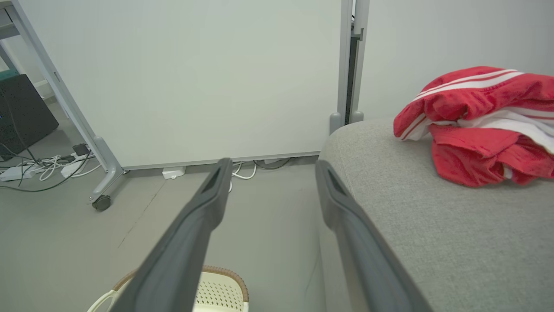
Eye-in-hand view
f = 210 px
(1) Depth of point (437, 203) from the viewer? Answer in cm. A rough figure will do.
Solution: about 25 cm
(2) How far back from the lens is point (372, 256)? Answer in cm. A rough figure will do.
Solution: about 6 cm
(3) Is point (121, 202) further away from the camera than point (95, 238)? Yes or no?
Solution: yes
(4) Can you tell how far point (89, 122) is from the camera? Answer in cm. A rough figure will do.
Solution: about 81 cm
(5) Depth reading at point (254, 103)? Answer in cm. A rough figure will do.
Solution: about 74 cm
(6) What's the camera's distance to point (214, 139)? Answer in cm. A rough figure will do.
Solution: about 84 cm
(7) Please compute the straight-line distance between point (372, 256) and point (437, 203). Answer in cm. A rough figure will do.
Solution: about 25 cm
